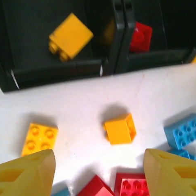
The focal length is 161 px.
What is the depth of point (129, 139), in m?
0.199
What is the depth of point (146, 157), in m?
0.089
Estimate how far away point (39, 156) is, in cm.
8.1
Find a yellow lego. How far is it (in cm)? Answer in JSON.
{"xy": [71, 36], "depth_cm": 17.5}
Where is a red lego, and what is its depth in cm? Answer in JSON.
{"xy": [141, 36], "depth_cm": 20.9}
